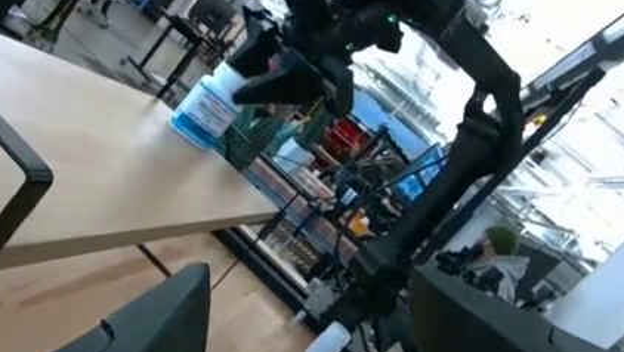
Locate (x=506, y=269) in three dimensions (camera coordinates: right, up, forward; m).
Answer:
(0.288, -0.141, 0.730)

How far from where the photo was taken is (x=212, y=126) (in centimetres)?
49.9

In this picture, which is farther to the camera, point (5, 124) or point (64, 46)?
point (64, 46)

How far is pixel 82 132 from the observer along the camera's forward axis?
0.283 meters

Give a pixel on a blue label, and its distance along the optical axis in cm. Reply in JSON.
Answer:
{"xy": [201, 111], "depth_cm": 48.9}

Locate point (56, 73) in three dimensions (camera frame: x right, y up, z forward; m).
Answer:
(-0.189, 0.076, 0.345)

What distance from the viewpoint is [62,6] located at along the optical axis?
4.447m

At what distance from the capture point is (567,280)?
3.954 m

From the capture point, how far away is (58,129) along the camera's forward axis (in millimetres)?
260

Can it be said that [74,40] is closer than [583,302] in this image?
No

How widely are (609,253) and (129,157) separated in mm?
4284

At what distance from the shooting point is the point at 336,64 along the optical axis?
527mm

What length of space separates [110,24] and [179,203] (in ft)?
16.173

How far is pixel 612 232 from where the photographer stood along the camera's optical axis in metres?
3.946

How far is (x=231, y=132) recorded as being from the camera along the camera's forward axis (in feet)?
2.249

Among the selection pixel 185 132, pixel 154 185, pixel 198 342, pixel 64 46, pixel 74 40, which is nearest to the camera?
pixel 198 342

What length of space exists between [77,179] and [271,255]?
643 millimetres

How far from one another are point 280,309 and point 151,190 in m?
0.471
